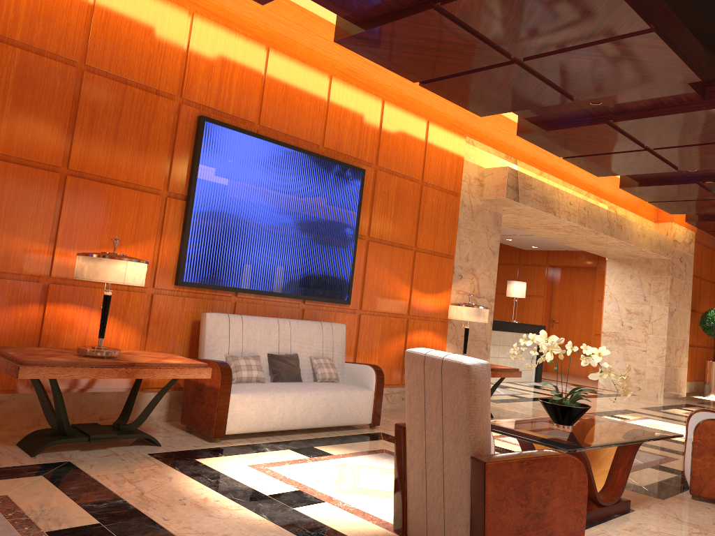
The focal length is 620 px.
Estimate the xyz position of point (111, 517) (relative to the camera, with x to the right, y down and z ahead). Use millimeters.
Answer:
(-1175, 1310, 2954)

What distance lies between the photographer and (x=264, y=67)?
5.79 m

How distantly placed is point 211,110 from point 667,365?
10.7m

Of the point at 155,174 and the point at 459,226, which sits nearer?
the point at 155,174

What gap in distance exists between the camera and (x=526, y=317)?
52.1ft

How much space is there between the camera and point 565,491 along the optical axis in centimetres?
263

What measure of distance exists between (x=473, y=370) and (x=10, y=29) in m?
3.89

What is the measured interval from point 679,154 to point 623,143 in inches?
30.1

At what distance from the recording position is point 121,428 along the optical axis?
424 cm

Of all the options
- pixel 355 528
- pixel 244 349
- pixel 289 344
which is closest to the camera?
pixel 355 528

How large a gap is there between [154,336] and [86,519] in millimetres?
2223

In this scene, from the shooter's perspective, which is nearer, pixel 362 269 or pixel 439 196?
pixel 362 269

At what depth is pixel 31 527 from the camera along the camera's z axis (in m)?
2.73

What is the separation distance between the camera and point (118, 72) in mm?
4795

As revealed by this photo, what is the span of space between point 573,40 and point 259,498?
12.6ft

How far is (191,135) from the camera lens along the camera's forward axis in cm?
524

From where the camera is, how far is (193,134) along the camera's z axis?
525cm

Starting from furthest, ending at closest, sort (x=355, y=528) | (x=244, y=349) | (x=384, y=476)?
(x=244, y=349), (x=384, y=476), (x=355, y=528)

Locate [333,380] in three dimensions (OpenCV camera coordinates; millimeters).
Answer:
(-222, 1263, 5713)

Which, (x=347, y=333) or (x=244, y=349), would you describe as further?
(x=347, y=333)

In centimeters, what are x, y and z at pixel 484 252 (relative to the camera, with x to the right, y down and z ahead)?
(172, 13, 838)

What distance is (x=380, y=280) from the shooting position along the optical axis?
6.88 m

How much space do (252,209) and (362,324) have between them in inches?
74.5
